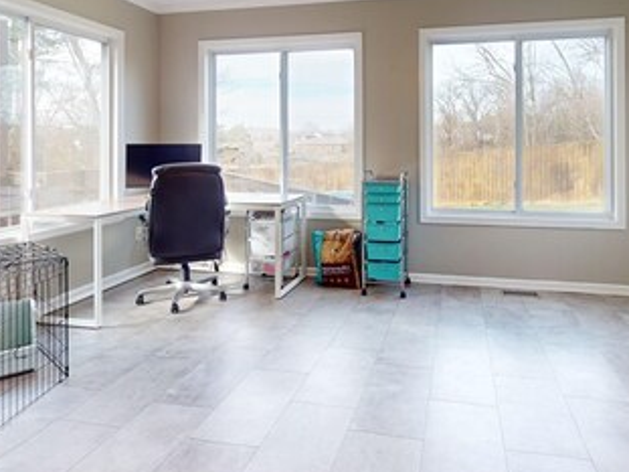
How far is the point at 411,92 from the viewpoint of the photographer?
13.7 feet

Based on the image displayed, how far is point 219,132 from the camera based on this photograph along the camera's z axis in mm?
4913

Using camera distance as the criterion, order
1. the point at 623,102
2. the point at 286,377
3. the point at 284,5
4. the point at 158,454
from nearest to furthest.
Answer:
the point at 158,454
the point at 286,377
the point at 623,102
the point at 284,5

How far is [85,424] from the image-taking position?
92.0 inches

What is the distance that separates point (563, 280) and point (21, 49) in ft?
14.6

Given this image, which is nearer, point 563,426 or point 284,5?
point 563,426

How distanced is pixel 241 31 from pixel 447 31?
1916mm

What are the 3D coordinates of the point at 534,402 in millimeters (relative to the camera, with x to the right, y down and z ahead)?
(1044, 764, 2326)

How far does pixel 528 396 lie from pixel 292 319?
1.68 m

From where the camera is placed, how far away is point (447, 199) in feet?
14.1

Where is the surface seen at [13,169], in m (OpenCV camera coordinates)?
(-2.06, -0.49, 3.64)

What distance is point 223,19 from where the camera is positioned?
15.2 feet

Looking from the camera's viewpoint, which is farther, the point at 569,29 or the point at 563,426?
the point at 569,29

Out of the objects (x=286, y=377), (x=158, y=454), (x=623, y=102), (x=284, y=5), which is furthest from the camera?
(x=284, y=5)

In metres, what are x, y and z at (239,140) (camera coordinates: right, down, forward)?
(-0.70, -0.95, 4.86)

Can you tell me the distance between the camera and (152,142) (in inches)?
195

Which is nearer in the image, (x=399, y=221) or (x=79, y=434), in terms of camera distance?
(x=79, y=434)

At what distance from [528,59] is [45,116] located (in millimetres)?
3853

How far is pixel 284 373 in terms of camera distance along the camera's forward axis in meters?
2.74

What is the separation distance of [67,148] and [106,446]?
2.70 metres

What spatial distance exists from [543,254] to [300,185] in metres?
2.24

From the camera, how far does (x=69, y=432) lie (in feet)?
7.48

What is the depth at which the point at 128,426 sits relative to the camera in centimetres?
231
